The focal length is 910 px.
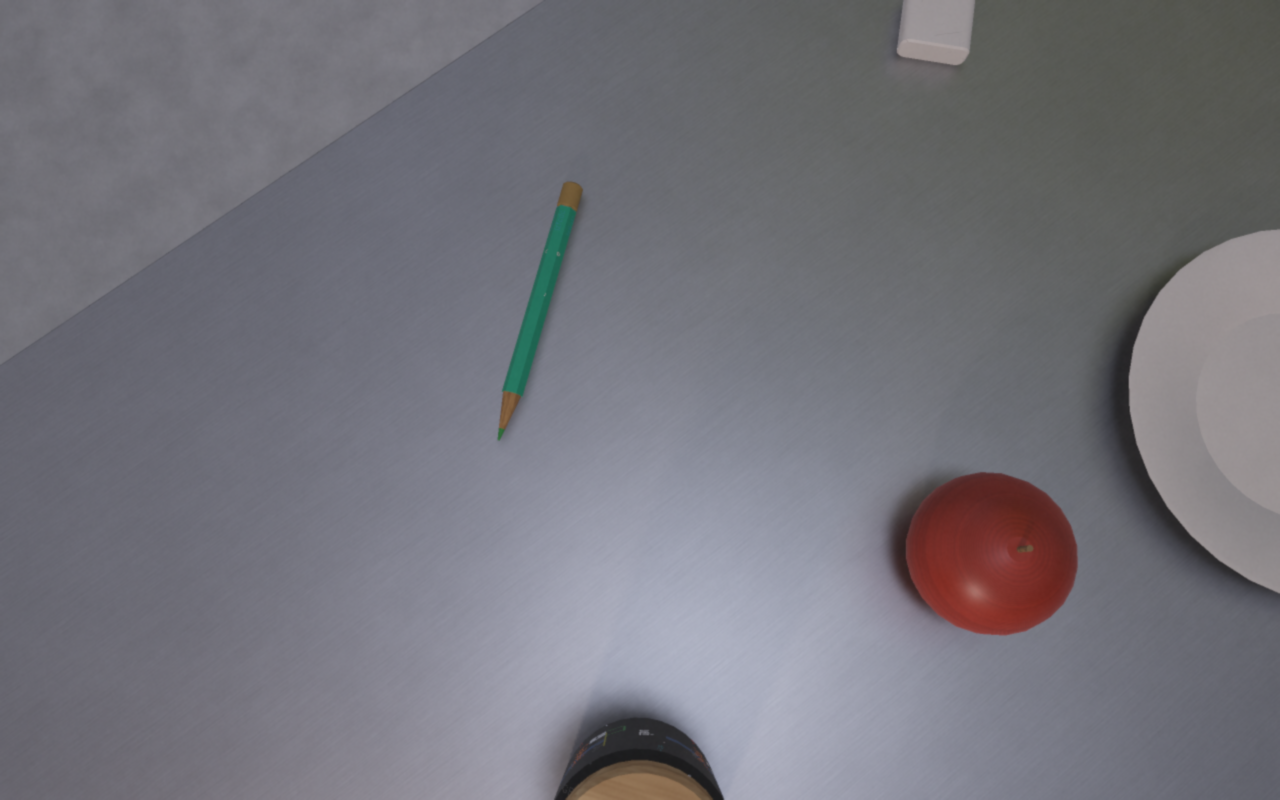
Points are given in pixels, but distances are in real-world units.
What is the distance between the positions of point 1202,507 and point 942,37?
10.56 inches

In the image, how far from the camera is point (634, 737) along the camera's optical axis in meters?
0.361

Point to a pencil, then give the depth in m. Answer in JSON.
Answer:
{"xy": [539, 301], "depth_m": 0.454}

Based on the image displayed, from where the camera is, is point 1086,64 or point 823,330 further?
point 1086,64

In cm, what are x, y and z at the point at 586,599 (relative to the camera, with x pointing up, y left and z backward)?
(-9.5, 2.5, -43.4)

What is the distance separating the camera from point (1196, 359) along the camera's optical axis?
0.453 m

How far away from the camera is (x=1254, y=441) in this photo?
1.467 feet

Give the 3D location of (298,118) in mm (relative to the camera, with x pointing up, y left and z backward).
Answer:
(376, 457, -1219)

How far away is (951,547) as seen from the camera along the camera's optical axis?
1.257 feet

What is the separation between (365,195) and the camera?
47.6 centimetres

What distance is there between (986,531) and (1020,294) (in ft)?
0.489

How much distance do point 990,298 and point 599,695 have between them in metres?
0.277

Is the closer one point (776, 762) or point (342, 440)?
point (776, 762)

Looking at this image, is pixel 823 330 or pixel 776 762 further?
pixel 823 330

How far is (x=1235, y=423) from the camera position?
449mm

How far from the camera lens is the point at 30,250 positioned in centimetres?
117.9

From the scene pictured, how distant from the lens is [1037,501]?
0.386 metres

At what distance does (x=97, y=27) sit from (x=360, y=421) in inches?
44.27
